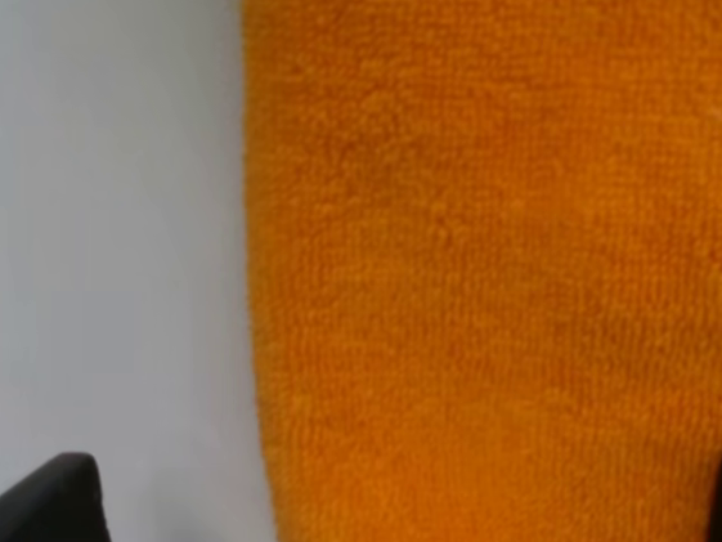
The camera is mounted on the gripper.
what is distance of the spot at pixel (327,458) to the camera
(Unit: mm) 127
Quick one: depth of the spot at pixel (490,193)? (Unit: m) 0.115
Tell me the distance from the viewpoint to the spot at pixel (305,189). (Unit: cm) 11.8
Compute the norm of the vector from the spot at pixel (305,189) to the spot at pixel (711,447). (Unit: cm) 7.3
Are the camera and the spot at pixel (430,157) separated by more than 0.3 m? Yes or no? no
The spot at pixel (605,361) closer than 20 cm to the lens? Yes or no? yes
